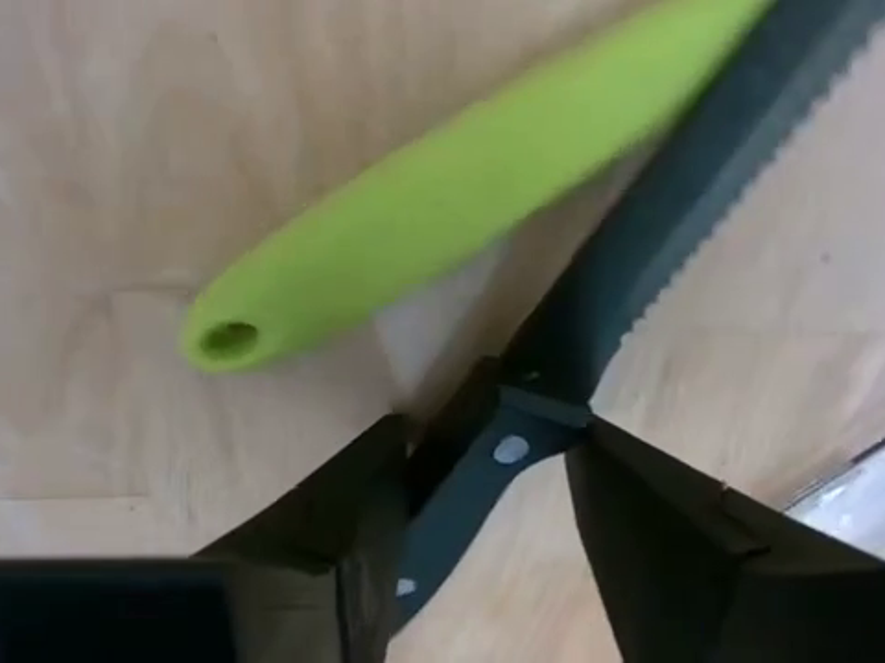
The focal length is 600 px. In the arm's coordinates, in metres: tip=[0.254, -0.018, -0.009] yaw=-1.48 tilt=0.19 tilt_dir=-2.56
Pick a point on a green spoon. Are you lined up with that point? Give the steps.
Green spoon: pixel (461, 185)
Where the gripper would land: (483, 437)
Offset right in the image ≈ -0.007 m
Offset up in the image ≈ 0.050 m
Image right, in the arm's axes = (cos(yaw), sin(yaw)) = (cos(-1.48), sin(-1.48)) = (0.091, -0.996)
Image up, in the arm's axes = (-sin(yaw), cos(yaw)) = (0.996, 0.091)
Move = offset right * image right + offset up * image up = -0.007 * (0.091, -0.996) + 0.050 * (0.996, 0.091) = (0.049, 0.012) m
Target = tip + move = (0.254, -0.018) + (0.049, 0.012) = (0.303, -0.006) m
Length of the move = sqrt(0.049^2 + 0.012^2) = 0.050 m
Lined up (within 0.02 m)? 0.050 >= 0.02, so no
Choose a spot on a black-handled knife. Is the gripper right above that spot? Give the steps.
Black-handled knife: pixel (683, 203)
Where the gripper would land: (483, 437)
Offset right in the image ≈ 0.023 m
Offset up in the image ≈ 0.046 m
Image right, in the arm's axes = (cos(yaw), sin(yaw)) = (cos(-1.48), sin(-1.48)) = (0.091, -0.996)
Image up, in the arm's axes = (-sin(yaw), cos(yaw)) = (0.996, 0.091)
Move = offset right * image right + offset up * image up = 0.023 * (0.091, -0.996) + 0.046 * (0.996, 0.091) = (0.048, -0.019) m
Target = tip + move = (0.254, -0.018) + (0.048, -0.019) = (0.302, -0.037) m
Length of the move = sqrt(0.048^2 + (-0.019)^2) = 0.052 m
Lined up (within 0.02 m)? 0.052 >= 0.02, so no
